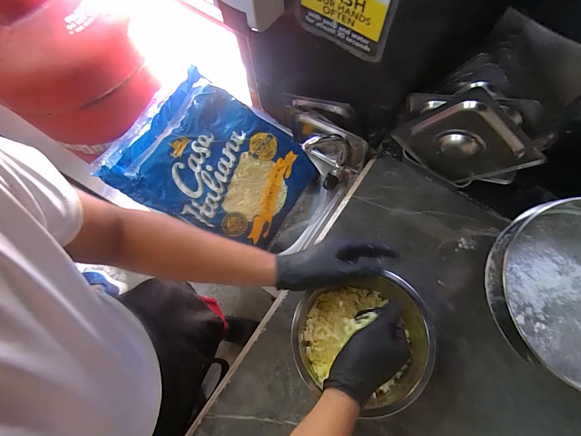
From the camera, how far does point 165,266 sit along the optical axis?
41.5cm

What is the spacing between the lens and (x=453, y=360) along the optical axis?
49.9 centimetres

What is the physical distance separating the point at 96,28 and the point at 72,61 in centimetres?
7.3

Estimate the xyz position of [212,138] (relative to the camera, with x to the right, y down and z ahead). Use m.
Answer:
(-0.162, -0.166, 0.626)

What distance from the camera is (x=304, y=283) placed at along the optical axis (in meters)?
0.39

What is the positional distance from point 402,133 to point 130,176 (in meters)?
0.53

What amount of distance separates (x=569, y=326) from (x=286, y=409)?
0.42 m

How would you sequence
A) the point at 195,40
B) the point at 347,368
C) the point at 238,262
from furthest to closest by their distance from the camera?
the point at 195,40 > the point at 238,262 > the point at 347,368

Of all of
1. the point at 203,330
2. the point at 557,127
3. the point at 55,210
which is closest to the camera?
the point at 55,210

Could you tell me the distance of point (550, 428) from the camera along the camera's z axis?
456mm

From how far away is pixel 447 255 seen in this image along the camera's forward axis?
53.9cm

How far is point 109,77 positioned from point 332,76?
420 mm

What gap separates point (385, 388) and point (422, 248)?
0.828 feet

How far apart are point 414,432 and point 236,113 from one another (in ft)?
2.25

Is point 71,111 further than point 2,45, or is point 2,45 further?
point 71,111

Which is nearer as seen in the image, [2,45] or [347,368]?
[347,368]

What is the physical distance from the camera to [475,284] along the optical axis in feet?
1.72

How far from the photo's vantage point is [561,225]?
427 mm

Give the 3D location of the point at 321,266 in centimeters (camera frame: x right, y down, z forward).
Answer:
(4.2, 6.5, 39.1)

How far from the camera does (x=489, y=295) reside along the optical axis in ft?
1.31

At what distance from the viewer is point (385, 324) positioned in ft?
1.20

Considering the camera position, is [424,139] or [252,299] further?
[252,299]

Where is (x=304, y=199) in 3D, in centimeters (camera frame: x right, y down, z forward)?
(3.7, -4.6, 75.4)
